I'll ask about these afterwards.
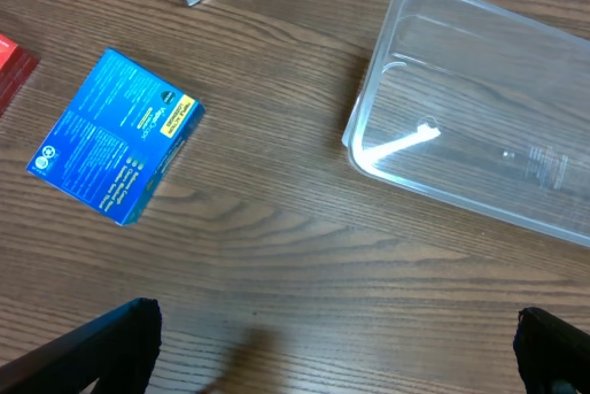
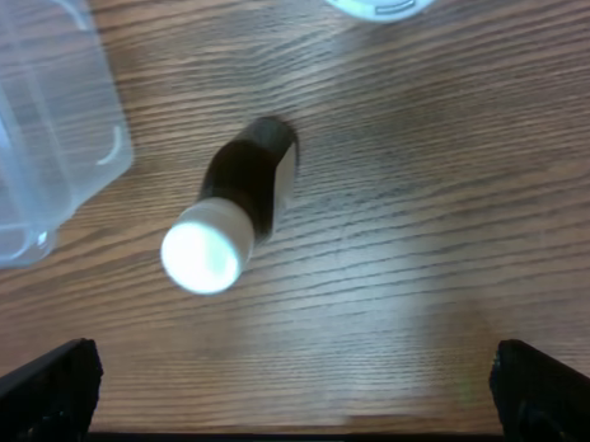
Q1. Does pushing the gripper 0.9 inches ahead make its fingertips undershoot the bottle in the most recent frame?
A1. Yes

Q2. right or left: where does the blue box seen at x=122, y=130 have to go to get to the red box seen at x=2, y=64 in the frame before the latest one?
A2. left

